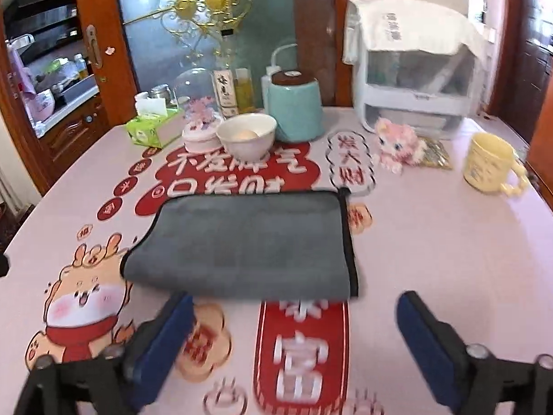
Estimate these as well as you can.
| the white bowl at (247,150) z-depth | 479 mm. |
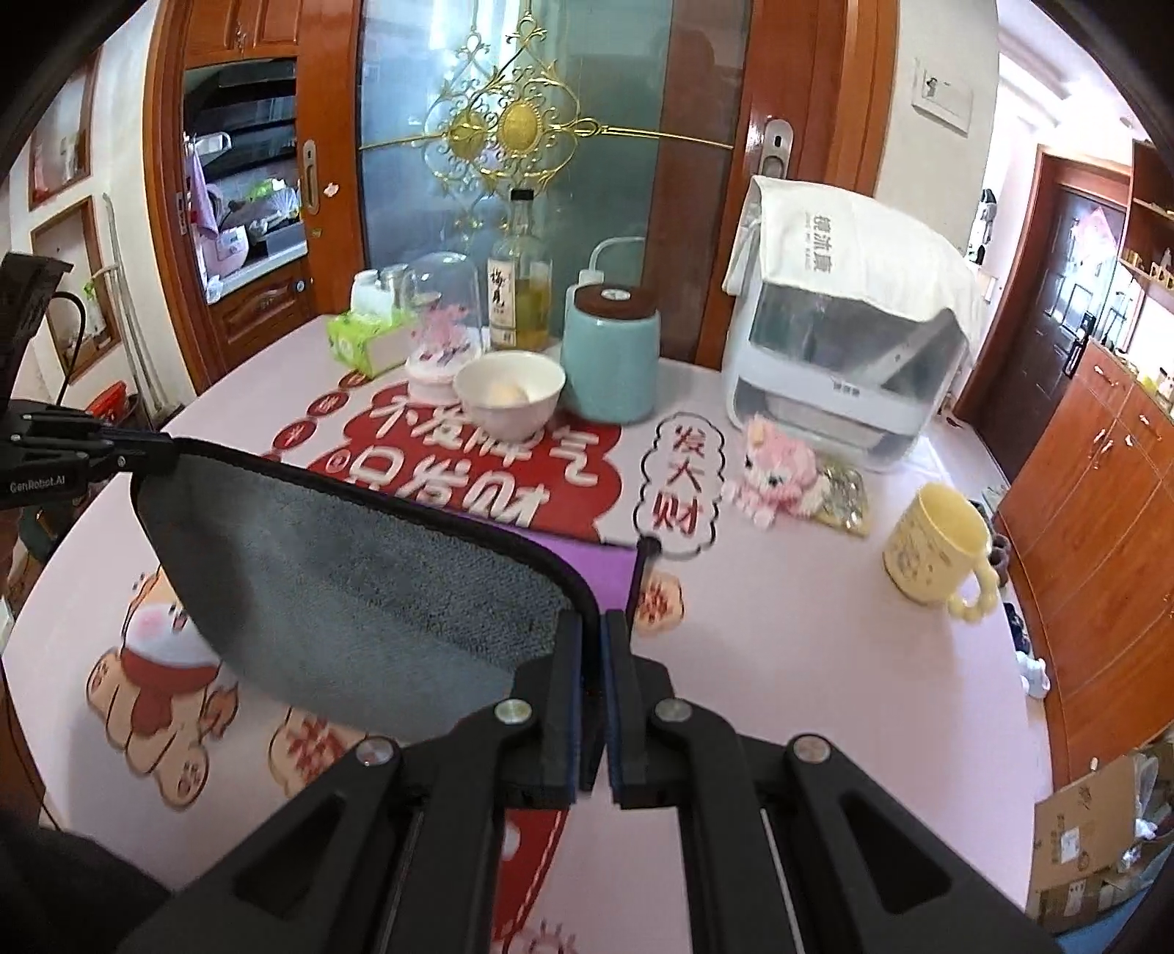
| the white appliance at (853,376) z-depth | 401 mm. |
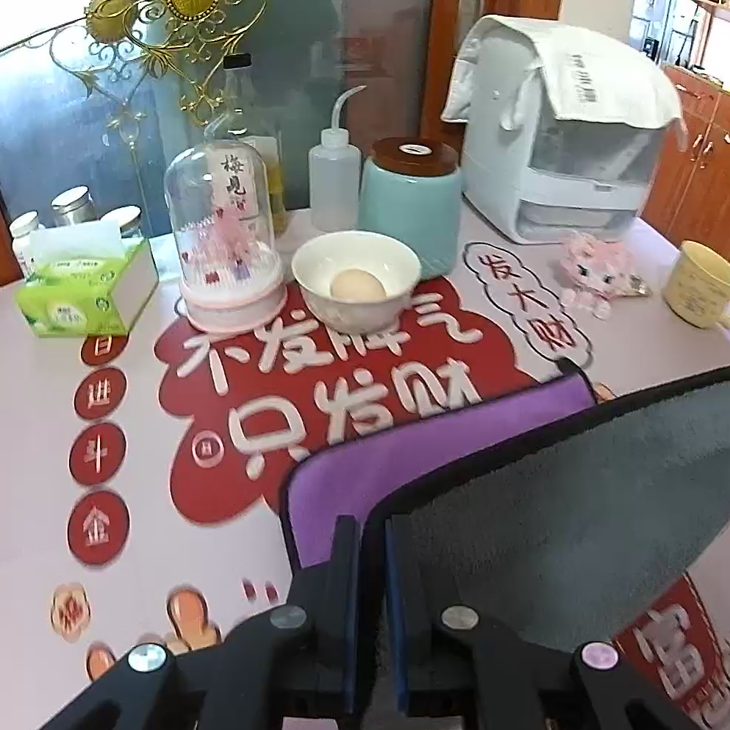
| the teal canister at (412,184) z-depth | 380 mm. |
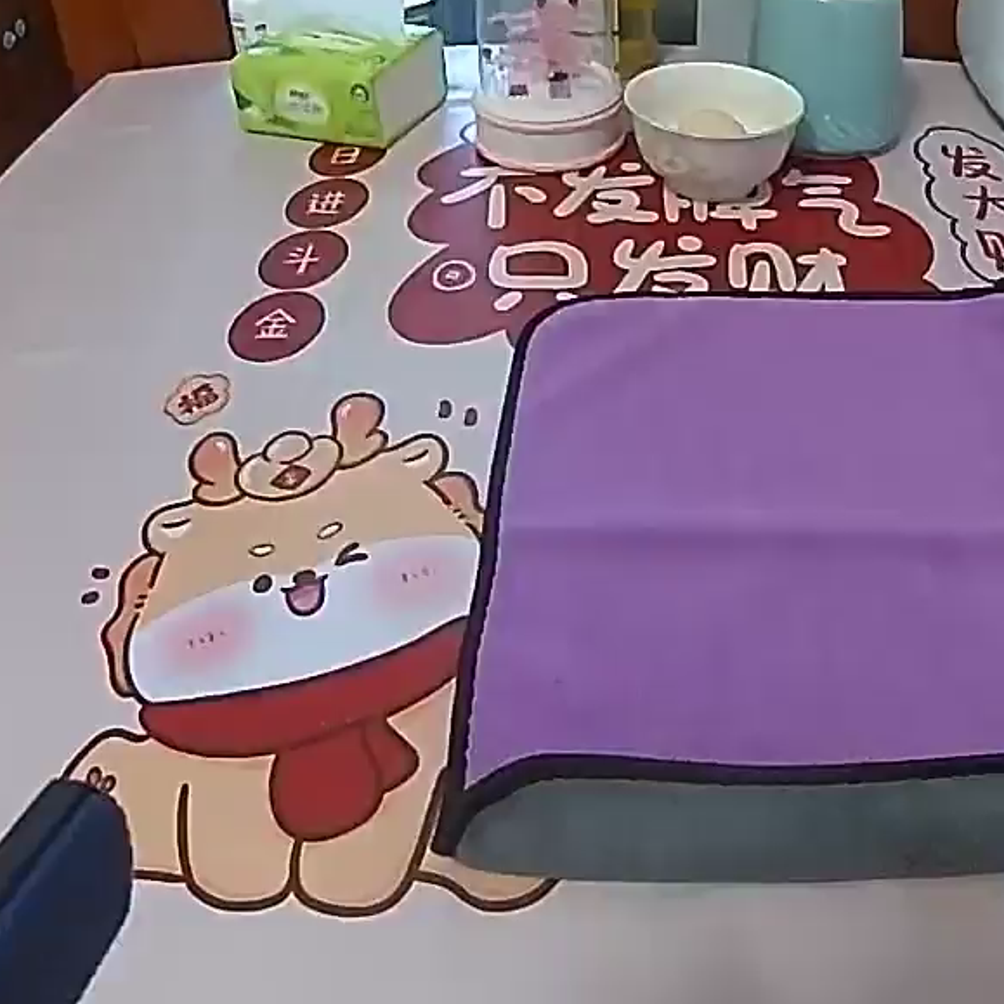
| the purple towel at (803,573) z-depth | 447 mm. |
